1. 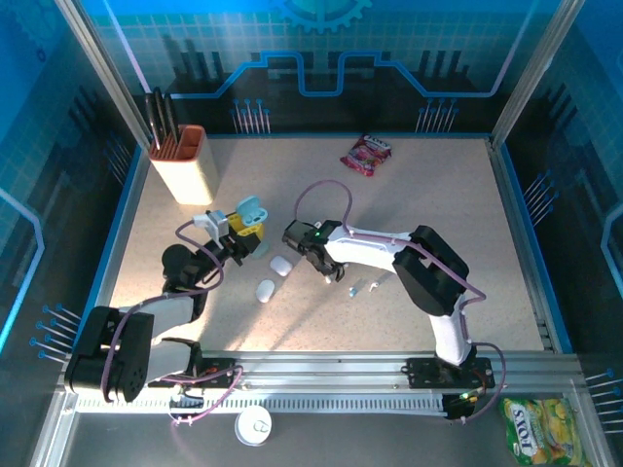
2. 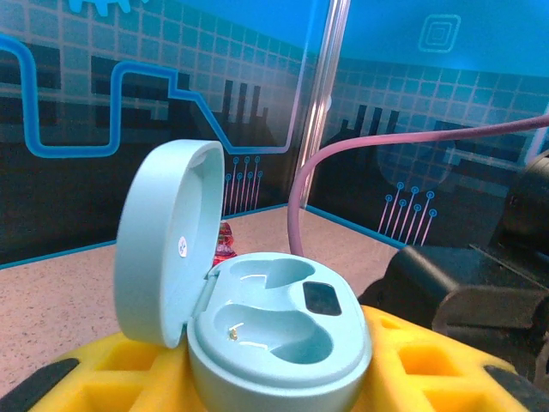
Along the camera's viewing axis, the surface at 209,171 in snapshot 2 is 9.5 centimetres out.
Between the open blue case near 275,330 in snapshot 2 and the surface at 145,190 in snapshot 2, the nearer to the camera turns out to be the surface at 145,190 in snapshot 2.
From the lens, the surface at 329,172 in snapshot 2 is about 94.4 centimetres away.
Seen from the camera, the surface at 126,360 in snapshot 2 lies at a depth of 6.8 centimetres.
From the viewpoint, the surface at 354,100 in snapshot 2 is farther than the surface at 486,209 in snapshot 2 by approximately 15.4 centimetres.
